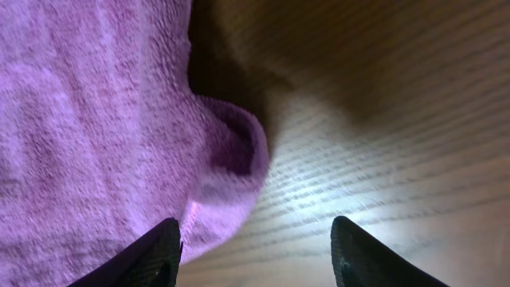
Question: The purple cloth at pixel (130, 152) — left of the gripper or not?
A) No B) Yes
Answer: B

Question: Vertical misalignment, gripper frame, to the purple cloth: how much and which way in metres?
Answer: Up by 0.014m.

